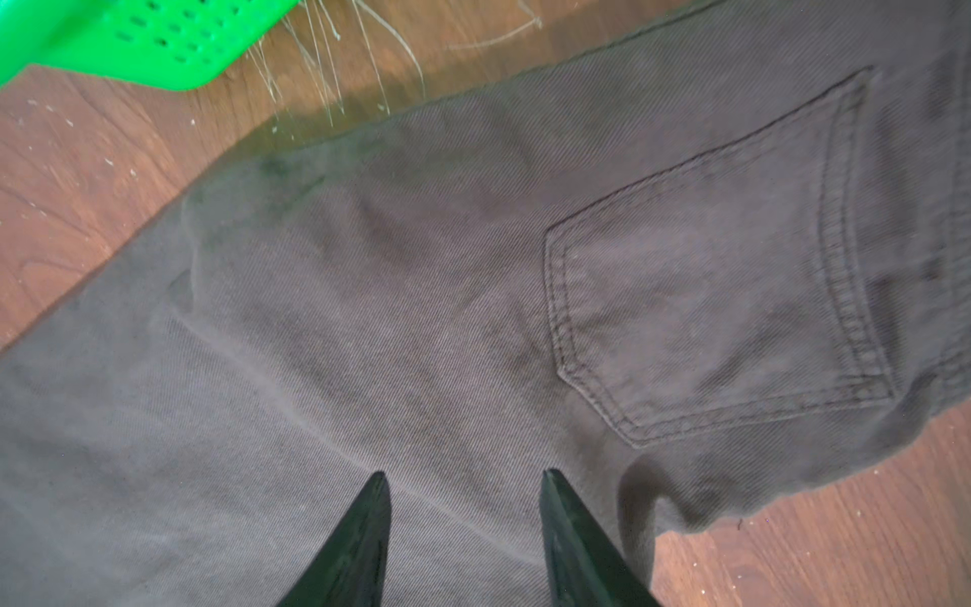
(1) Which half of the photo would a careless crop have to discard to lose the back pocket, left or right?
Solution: Right
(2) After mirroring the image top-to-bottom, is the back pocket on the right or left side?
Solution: Right
